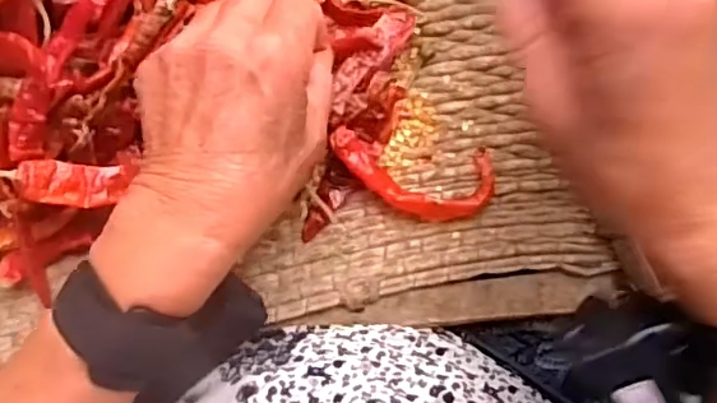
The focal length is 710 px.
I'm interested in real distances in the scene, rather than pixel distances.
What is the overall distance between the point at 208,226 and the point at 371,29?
137 millimetres

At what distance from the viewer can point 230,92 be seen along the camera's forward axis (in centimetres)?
28.3

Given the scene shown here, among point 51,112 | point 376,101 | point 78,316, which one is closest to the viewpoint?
point 78,316

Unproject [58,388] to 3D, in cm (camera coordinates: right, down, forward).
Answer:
(-11.7, 7.2, 27.6)

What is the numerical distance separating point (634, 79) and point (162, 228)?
181mm

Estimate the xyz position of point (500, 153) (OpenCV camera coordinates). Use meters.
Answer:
(0.073, -0.025, 0.365)

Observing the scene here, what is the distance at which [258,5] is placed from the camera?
0.306 metres

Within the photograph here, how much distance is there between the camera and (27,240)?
341 mm

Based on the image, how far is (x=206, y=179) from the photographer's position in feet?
0.933

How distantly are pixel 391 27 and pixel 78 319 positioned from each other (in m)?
0.200

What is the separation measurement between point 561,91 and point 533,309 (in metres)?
0.161

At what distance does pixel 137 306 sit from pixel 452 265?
0.165 metres

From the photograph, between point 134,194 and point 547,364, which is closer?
point 134,194

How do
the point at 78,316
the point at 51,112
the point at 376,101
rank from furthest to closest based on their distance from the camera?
1. the point at 376,101
2. the point at 51,112
3. the point at 78,316

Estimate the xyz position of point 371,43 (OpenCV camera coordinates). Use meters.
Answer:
(0.007, -0.078, 0.351)

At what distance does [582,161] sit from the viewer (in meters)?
0.248

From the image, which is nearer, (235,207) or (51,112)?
(235,207)

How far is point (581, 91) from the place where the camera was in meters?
0.243

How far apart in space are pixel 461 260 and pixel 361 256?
5.2 cm

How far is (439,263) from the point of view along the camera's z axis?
1.217 feet

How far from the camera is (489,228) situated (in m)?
0.370

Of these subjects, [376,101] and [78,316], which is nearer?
[78,316]

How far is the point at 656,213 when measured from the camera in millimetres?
237
